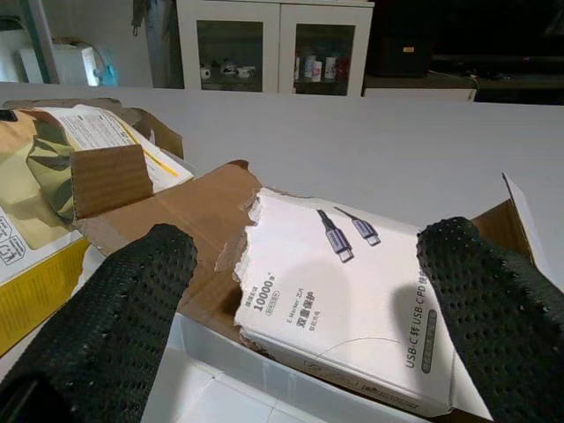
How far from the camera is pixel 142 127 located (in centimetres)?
27.4

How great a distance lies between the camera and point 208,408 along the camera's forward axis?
0.127 metres

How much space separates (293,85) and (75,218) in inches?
50.25

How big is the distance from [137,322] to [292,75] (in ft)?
4.400

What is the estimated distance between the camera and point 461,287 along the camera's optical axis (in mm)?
84

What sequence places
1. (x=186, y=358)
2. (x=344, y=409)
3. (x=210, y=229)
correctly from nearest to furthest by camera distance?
(x=344, y=409) → (x=186, y=358) → (x=210, y=229)

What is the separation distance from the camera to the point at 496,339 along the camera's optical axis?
0.234 ft

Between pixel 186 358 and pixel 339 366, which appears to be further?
pixel 186 358

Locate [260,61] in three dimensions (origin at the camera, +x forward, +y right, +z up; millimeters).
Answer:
(1282, -73, 525)

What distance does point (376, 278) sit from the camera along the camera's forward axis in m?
0.133

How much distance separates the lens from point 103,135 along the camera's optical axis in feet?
0.705

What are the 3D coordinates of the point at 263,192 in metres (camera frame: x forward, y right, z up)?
(0.166, -0.008, 0.006)

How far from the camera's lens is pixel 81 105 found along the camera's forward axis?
26.1 centimetres

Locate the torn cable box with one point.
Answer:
(352,290)

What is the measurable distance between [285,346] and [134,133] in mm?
191

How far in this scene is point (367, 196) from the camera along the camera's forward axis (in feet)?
0.935

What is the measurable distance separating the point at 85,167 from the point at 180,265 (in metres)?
0.083
